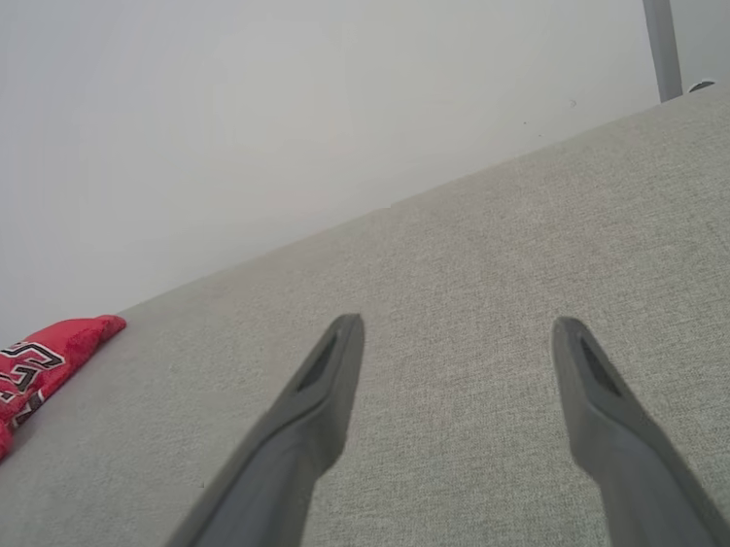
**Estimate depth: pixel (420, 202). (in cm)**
Approximately 43.4 cm

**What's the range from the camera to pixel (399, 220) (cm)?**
Approximately 42.3 cm

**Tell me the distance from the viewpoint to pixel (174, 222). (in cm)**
Approximately 79.0 cm

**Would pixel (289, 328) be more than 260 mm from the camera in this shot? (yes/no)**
Yes

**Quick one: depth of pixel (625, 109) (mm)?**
Approximately 563 mm

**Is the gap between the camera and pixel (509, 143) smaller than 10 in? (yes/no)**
No

